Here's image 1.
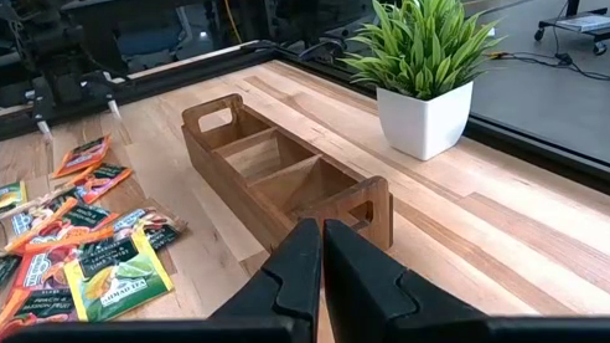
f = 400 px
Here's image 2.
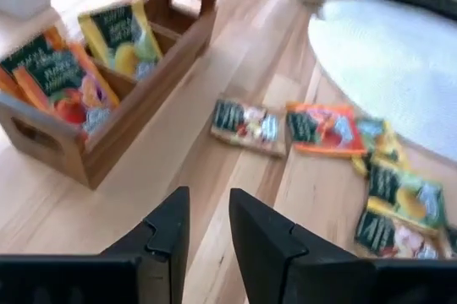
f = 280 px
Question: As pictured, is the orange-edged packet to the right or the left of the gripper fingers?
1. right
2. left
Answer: 1.

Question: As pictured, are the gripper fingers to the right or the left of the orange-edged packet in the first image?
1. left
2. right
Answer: 2.

